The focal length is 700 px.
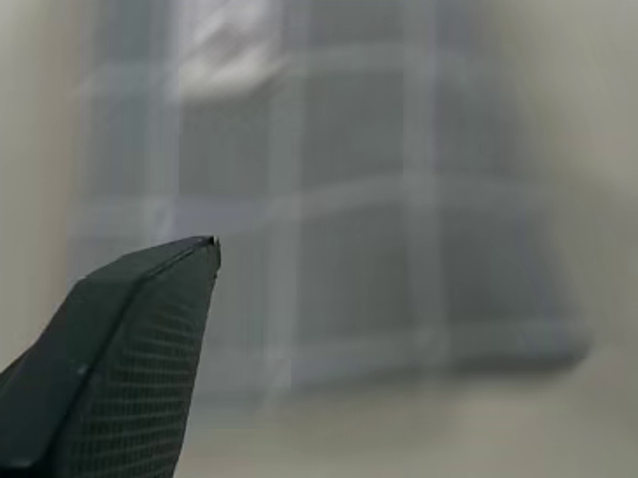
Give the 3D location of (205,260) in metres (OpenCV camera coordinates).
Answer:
(-0.016, 0.003, 0.101)

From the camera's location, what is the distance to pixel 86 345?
0.068 meters

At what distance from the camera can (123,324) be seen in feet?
0.233

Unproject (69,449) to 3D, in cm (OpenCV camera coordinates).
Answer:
(-2.1, 1.8, 6.2)

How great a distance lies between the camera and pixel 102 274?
80 mm

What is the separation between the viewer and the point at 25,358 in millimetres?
68

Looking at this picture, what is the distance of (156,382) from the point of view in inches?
3.16

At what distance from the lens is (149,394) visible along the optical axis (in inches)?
3.06

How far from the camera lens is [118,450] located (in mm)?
70

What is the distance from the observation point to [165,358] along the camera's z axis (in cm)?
8.3

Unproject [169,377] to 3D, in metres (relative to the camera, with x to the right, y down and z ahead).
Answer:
(-0.018, 0.016, 0.085)

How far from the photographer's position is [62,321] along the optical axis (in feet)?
0.235
